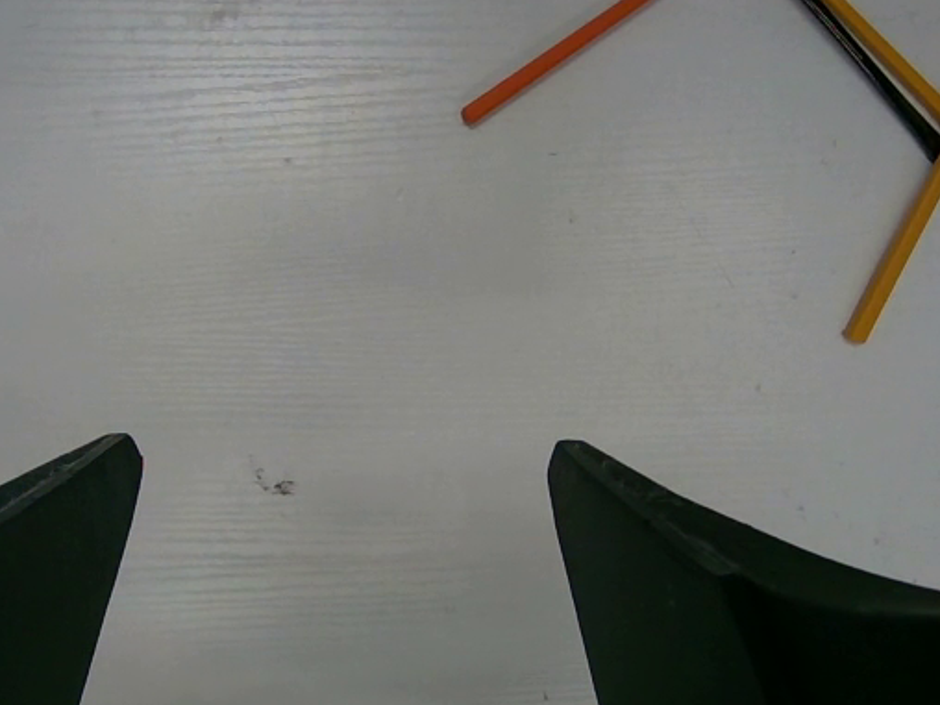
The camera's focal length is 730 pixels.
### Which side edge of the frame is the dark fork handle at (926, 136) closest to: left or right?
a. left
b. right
b.

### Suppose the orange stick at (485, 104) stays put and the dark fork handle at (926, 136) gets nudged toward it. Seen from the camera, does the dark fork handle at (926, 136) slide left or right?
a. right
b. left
b.

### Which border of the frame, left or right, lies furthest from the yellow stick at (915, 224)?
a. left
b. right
a.

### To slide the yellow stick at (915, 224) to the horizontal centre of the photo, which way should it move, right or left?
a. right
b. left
b.

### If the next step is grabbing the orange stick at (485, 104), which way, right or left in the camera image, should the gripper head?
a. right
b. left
a.

